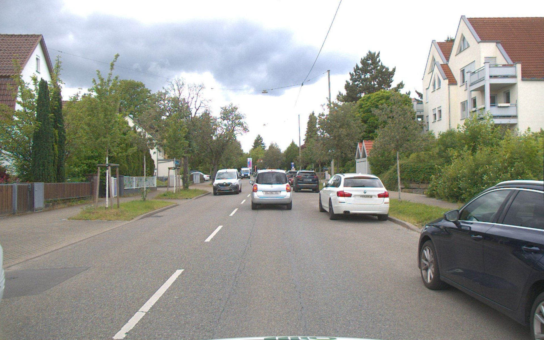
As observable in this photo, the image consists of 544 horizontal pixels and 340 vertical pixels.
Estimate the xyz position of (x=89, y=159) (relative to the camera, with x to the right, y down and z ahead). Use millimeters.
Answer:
(-11316, -447, 27616)

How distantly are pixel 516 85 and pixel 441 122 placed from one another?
871 cm

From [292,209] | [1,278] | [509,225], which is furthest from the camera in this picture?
[292,209]

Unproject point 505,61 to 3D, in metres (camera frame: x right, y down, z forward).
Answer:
(17.01, -7.47, 33.94)

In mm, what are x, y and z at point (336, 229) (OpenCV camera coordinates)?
(1632, 1611, 12503)

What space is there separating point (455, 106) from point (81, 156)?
1203 inches

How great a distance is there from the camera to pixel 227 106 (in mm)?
53609

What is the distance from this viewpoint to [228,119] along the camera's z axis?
51.7 metres

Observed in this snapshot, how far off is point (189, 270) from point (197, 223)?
24.1 ft

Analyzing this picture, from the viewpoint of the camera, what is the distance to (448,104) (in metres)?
39.6

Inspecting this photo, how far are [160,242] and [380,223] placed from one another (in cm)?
668

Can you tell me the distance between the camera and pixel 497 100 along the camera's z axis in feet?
115

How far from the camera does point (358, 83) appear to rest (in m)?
64.5

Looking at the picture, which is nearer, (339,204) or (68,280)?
(68,280)

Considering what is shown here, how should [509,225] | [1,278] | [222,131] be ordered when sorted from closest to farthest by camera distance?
[1,278] → [509,225] → [222,131]

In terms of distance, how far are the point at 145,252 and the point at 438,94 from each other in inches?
1465

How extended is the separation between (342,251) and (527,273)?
510 centimetres

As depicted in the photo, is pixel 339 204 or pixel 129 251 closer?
pixel 129 251

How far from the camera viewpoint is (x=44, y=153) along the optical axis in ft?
64.7

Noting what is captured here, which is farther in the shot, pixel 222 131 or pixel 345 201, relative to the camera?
pixel 222 131

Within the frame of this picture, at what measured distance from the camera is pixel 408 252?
29.2 ft

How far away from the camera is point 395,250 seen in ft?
30.0

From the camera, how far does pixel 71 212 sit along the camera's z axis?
60.3 ft
